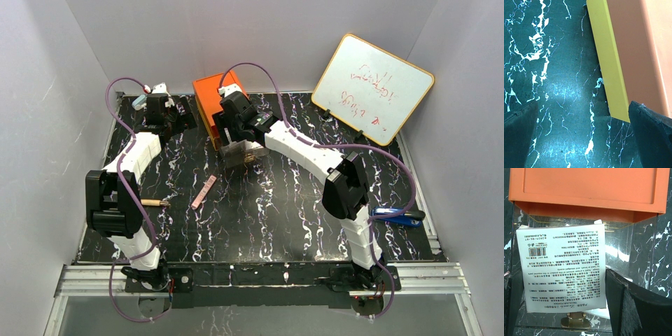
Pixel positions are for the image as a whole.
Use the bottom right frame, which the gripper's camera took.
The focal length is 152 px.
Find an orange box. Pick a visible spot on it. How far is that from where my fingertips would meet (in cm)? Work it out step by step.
Where the fingertips would meet: at (564, 271), depth: about 14.9 cm
Orange box: at (588, 185), depth: about 15.5 cm
Ahead = object depth - fingertip depth = 15.5 - 14.9 = 0.6 cm
Right of the fingertips: about 2.5 cm
Down from the fingertips: about -8.7 cm
Total distance = sqrt(ahead^2 + right^2 + down^2) = sqrt(0.6^2 + 2.5^2 + (-8.7)^2) = 9.1 cm
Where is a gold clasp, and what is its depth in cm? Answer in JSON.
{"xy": [574, 322], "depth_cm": 19.1}
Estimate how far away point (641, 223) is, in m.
0.305
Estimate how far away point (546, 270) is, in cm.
13.0
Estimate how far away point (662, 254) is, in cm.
30.9
